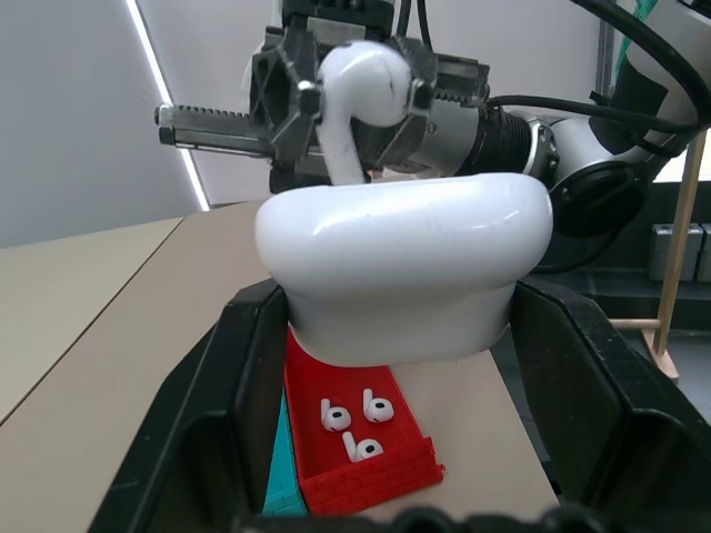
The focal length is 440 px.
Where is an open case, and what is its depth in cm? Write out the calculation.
Pixel: (403, 261)
Edge pixels: (277, 282), (538, 262)
Span in pixels = √((538 − 277)² + (282 − 262)²) = 262 px
Real span ≈ 4.9 cm
Depth = focal length × real span / span in pixels = 440 × 4.9 / 262 = 8.2 cm
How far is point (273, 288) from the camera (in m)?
0.09
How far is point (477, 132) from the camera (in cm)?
25.6
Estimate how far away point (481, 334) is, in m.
0.10
